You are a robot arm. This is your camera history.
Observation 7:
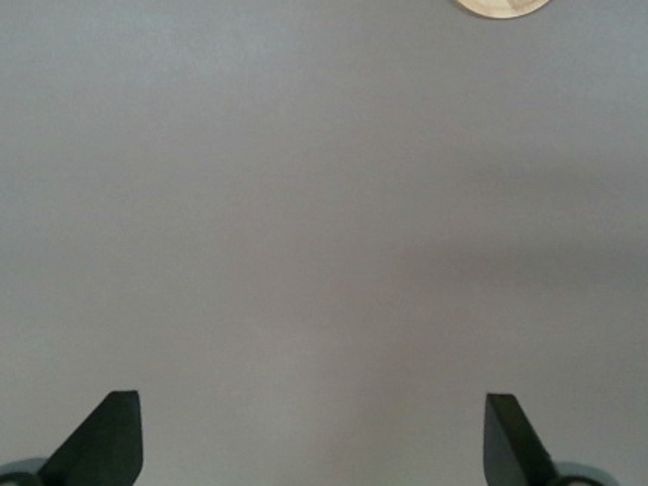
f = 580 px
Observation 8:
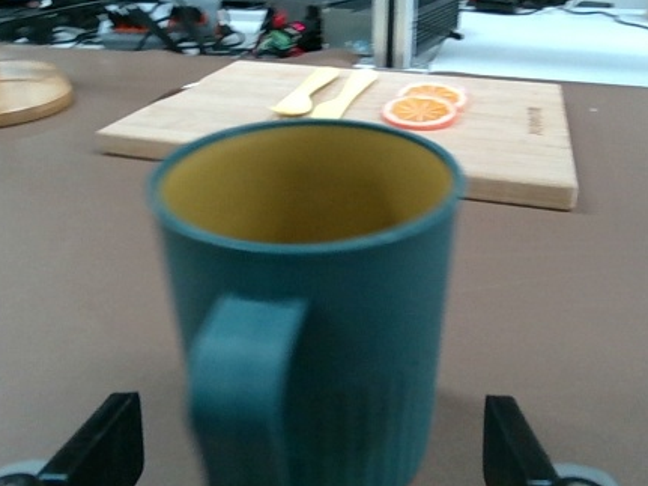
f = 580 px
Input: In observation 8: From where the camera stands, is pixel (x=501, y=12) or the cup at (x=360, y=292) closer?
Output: cup at (x=360, y=292)
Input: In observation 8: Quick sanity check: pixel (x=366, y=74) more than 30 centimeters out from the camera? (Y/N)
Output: Y
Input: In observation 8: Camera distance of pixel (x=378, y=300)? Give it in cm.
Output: 13.2
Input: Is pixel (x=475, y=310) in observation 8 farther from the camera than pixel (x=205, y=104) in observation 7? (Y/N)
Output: N
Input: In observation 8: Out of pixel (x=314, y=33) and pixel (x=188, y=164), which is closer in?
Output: pixel (x=188, y=164)
